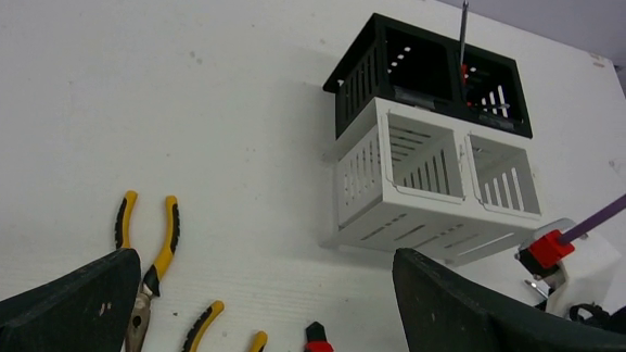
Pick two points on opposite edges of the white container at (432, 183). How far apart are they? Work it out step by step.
Physical size ≈ 20.2 cm
Opposite edges: (334, 168), (539, 200)
Apparent size = √((539 − 334)² + (200 − 168)²) = 207 px
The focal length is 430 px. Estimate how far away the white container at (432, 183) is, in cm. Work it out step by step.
Depth = focal length × physical size / apparent size = 430 × 20.2 / 207 = 42.0 cm
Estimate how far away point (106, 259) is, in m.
0.131
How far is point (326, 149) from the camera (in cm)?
50.7
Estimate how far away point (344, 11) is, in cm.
61.0
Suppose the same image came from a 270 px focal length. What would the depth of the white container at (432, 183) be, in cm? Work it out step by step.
Depth = focal length × physical size / apparent size = 270 × 20.2 / 207 = 26.3 cm
